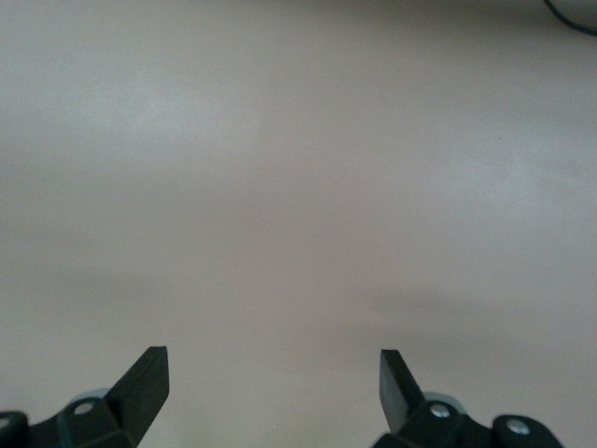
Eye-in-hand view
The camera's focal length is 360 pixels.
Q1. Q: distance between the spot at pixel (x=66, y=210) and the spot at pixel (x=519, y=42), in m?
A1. 0.76 meters

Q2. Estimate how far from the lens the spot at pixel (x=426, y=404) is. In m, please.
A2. 0.11 meters

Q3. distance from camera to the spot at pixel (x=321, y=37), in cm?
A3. 55 centimeters

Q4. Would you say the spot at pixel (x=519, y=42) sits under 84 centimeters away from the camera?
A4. yes

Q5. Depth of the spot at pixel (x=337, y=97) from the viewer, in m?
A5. 0.56 meters

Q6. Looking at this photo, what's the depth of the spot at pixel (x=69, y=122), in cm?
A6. 57 centimeters

